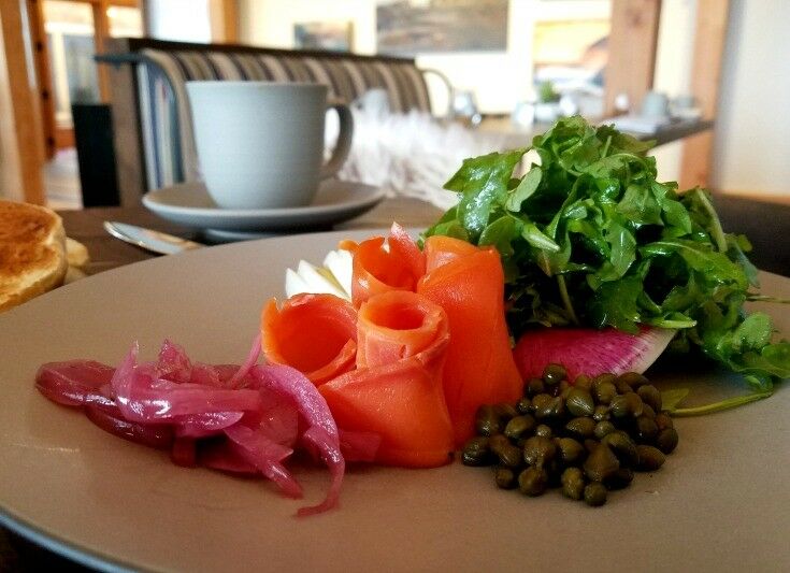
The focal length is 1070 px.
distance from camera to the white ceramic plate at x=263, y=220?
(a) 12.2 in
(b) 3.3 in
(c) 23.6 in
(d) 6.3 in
(c) 23.6 in
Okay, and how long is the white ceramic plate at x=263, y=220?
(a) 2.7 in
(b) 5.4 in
(b) 5.4 in
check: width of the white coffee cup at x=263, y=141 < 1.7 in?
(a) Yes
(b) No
(b) No
